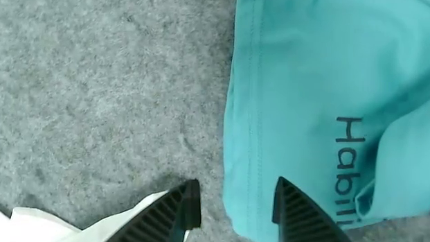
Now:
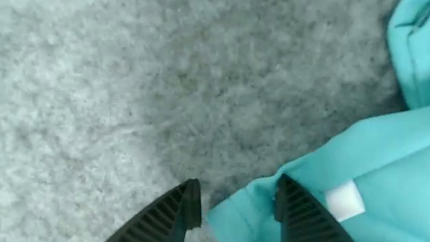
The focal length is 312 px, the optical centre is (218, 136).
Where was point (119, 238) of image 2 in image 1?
on the gripper
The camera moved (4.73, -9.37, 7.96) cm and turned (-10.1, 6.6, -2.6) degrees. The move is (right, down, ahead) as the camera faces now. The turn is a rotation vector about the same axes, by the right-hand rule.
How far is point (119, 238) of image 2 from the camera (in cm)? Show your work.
Same point in image 1: it moves with the camera, so can't triangulate
Depth by eye: about 9.4 cm
